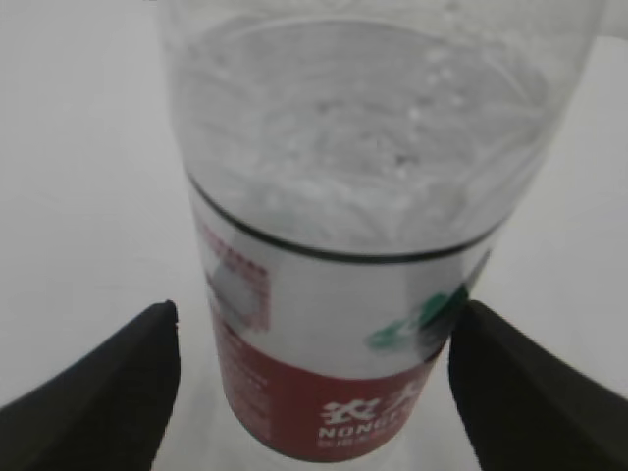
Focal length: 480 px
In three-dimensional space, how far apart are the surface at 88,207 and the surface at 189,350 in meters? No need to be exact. About 0.10 m.
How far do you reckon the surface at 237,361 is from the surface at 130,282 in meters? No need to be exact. About 0.12 m.
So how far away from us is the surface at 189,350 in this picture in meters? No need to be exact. About 0.19 m.
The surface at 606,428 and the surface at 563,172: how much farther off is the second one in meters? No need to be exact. About 0.21 m.
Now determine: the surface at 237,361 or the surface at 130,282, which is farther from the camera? The surface at 130,282.
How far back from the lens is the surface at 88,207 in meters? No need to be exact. About 0.24 m.
